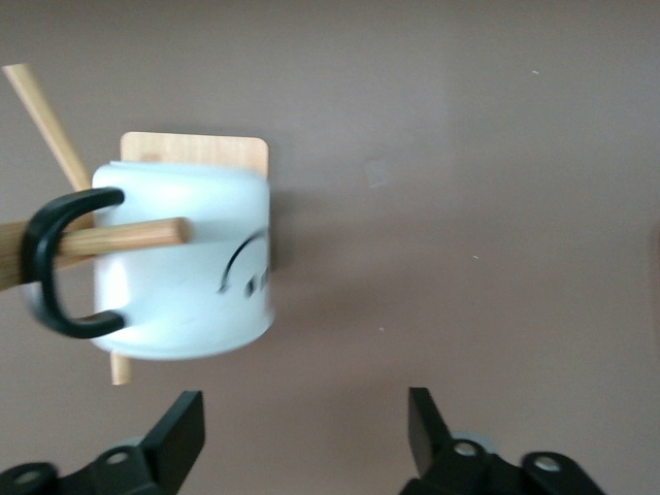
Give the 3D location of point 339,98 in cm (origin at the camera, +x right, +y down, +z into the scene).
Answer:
(0.7, -17.4, 45.1)

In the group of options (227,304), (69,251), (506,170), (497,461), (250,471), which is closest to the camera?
(497,461)

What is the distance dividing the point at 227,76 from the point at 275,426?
425mm

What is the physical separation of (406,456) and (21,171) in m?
0.580

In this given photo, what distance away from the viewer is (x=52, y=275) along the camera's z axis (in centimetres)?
16.1

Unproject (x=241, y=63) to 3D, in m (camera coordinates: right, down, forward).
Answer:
(-0.101, -0.209, 0.440)

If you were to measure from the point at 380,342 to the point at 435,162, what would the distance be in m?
0.229

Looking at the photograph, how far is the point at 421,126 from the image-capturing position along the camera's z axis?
1.511 ft

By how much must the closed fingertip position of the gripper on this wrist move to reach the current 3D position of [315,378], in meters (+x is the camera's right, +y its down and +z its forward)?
(-0.013, 0.097, 0.337)

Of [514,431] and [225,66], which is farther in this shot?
[514,431]

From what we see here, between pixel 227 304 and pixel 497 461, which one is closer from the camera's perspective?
pixel 497 461

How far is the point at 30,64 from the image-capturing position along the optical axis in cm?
42.8

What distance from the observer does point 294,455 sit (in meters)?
0.516

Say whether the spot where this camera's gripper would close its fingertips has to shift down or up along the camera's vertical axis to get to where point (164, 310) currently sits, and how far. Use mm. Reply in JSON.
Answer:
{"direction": "up", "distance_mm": 33}

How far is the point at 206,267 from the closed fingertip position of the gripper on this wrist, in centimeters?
8.4

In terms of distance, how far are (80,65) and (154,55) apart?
0.080 metres

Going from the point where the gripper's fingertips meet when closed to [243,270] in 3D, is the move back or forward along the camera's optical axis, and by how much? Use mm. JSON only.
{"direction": "forward", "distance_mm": 51}

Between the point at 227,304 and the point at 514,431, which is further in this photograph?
the point at 514,431

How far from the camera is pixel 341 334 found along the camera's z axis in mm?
495

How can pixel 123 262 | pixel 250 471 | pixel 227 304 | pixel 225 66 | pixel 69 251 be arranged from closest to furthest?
pixel 69 251 < pixel 123 262 < pixel 227 304 < pixel 225 66 < pixel 250 471

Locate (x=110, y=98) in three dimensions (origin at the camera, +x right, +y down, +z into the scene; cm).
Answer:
(-24.6, -17.0, 43.8)

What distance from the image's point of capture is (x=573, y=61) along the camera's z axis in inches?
18.07

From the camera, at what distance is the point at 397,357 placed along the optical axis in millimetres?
503

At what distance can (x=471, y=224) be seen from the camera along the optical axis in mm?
482

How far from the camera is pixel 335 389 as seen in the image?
0.505 metres

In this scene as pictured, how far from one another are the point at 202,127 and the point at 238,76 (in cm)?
6.9

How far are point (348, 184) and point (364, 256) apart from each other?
0.288ft
